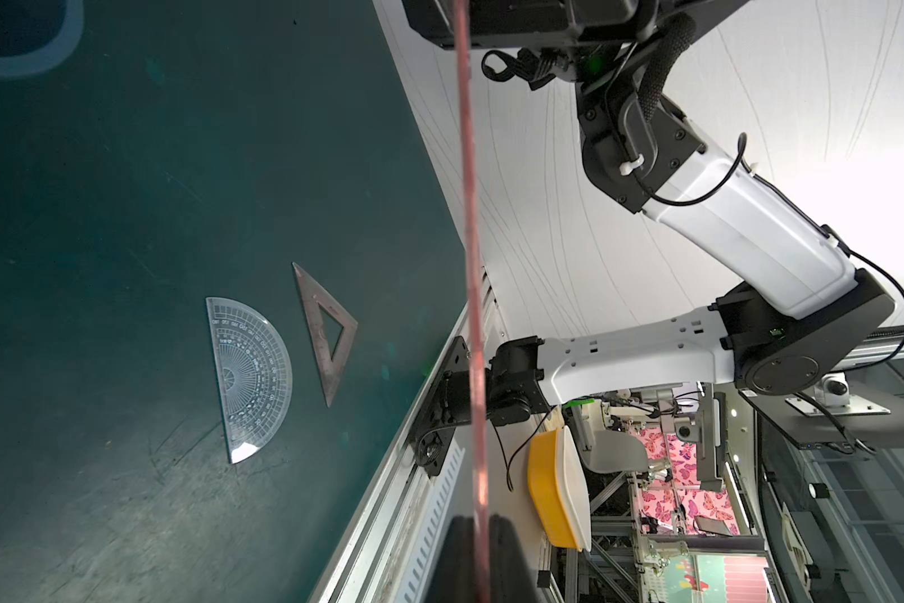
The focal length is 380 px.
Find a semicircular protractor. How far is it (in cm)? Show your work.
Position in the image: (248, 345)
Edge pixels: (218, 380), (290, 370)
Apparent size = √((290 − 218)² + (380 − 370)²) = 73 px
Physical size ≈ 5.1 cm
Depth = focal length × physical size ÷ apparent size = 380 × 5.1 ÷ 73 = 26.5 cm
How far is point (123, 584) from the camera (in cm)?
19.0
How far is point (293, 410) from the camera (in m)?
0.30
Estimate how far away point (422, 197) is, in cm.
56.0
